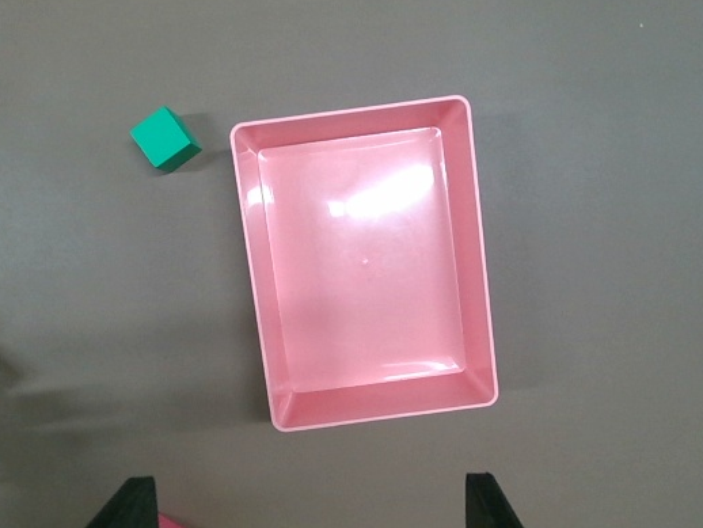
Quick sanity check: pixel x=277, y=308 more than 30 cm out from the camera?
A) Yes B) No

A

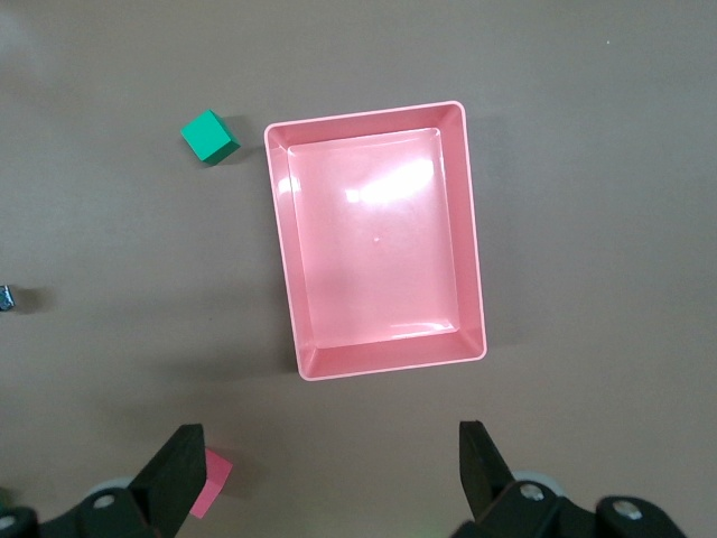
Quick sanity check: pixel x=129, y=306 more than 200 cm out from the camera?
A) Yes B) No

B

